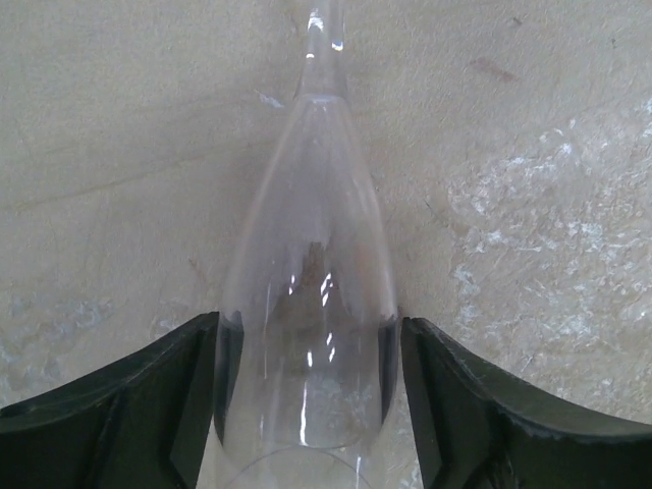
What is the range offset of point column 172, row 317 behind point column 454, row 402? Use a full sentence.

Compared with point column 454, row 402, point column 172, row 317 is farther from the lens by 7.3 cm.

How far away from the viewer does point column 561, row 349 sit? Use a full sentence.

From the viewpoint of this photo, point column 561, row 349 is 14.9 cm away.

Camera distance of point column 337, row 449? Use a full sentence.

The camera's distance to point column 337, row 449 comes out to 16.4 cm.

need distance point column 337, row 449 to point column 465, row 119
Reply in plain English.

Straight-line distance, point column 337, row 449 to point column 465, row 119: 12.7 cm.

Length of the straight line joining point column 172, row 317 and point column 35, row 122? Use a full sentence.

Between point column 172, row 317 and point column 35, row 122, the distance is 8.6 cm.

